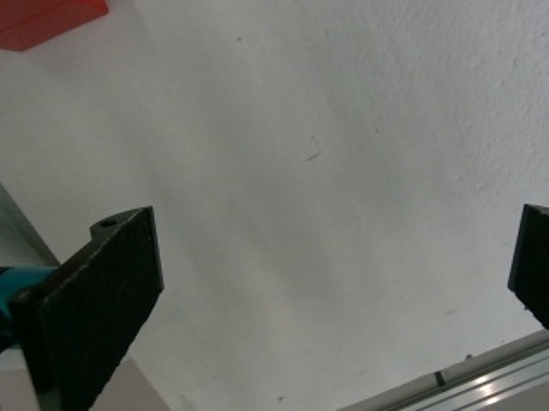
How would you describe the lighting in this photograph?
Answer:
The lighting is soft and rather dim, with faint shadows across the pale surface.
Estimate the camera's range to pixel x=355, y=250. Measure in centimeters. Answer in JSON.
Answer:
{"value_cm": 13.7}
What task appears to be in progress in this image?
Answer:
The open gripper is positioned over a mostly bare surface, but the specific task cannot be determined from this image.
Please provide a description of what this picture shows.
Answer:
The picture shows a pale, slightly marked surface between two dark gripper fingers, with part of a red object in the upper left corner and a metallic strip at the lower right.
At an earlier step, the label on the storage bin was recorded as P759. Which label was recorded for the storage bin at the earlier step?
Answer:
P759
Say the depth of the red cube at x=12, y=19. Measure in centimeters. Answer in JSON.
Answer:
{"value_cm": 9.6}
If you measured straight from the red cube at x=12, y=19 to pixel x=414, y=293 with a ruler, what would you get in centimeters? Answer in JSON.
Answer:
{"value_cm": 15.1}
